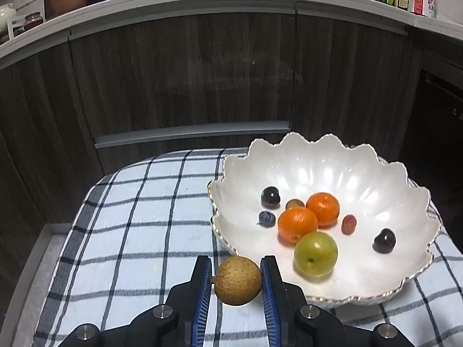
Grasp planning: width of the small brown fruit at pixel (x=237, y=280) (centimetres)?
Roughly 2.3 cm.
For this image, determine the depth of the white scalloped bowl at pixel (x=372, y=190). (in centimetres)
Maybe 35.0 cm.
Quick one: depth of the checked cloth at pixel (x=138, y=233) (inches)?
I'd estimate 12.9 in.
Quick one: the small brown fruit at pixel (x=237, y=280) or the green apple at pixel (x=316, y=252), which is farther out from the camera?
It's the green apple.
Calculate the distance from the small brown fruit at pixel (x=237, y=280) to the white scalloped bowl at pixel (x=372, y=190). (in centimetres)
Around 32.0 cm.
